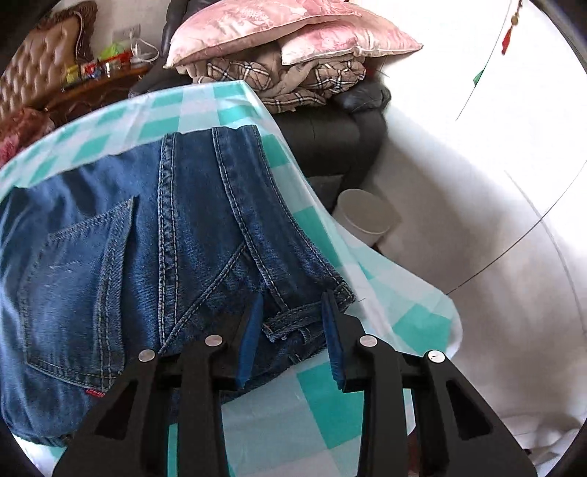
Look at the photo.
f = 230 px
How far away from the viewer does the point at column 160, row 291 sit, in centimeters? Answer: approximately 10.3 centimeters
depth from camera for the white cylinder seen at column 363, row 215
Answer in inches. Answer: approximately 34.5 inches
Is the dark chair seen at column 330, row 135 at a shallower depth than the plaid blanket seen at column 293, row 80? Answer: no
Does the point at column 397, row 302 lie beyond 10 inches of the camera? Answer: no
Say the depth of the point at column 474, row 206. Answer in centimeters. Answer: approximately 55.1 centimeters
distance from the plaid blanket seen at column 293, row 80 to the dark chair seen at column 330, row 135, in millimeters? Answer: approximately 215 millimeters
